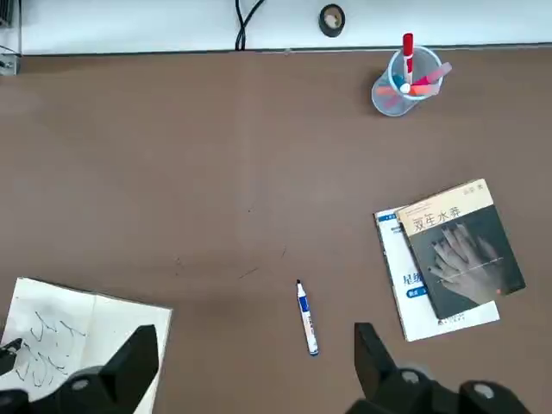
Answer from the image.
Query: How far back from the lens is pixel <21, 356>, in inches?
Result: Approx. 23.3 inches
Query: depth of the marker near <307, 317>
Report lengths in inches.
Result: Approx. 23.5 inches
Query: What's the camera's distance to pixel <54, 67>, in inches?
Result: Approx. 24.8 inches
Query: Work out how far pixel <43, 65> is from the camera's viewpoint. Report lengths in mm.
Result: Approx. 631 millimeters
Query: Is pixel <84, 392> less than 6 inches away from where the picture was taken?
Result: Yep
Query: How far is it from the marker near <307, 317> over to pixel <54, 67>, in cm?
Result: Approx. 66.7 centimeters
